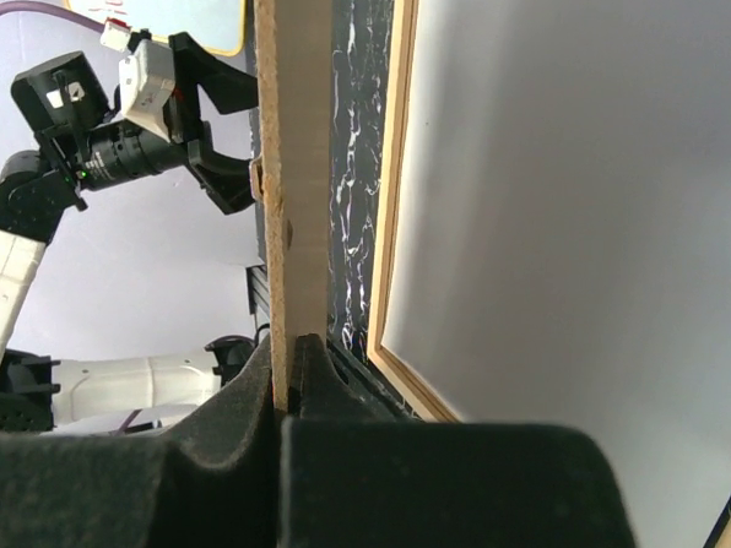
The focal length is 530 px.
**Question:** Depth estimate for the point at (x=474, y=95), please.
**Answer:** 37.1 cm

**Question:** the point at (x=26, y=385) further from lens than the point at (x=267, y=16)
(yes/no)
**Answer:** yes

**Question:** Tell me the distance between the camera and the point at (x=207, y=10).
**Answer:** 73.5 cm

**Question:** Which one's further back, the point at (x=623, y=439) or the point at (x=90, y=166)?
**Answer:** the point at (x=90, y=166)

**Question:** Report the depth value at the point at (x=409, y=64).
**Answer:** 42.1 cm

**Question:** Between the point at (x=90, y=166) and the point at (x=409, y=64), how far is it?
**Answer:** 30.0 cm

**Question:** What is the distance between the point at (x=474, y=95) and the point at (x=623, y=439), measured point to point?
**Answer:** 23.4 cm

